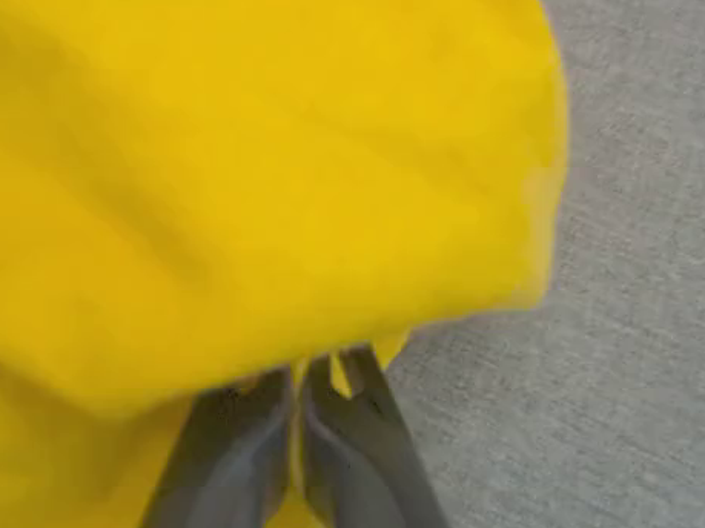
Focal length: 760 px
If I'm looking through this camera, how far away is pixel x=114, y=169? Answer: about 7.7 cm
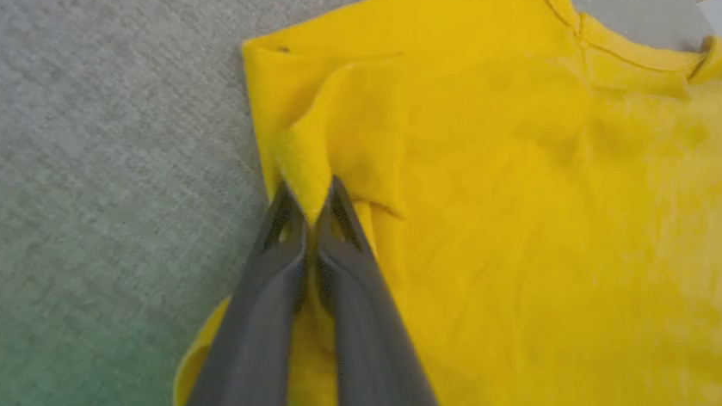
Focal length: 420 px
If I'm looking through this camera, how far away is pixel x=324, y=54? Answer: about 10.4 cm
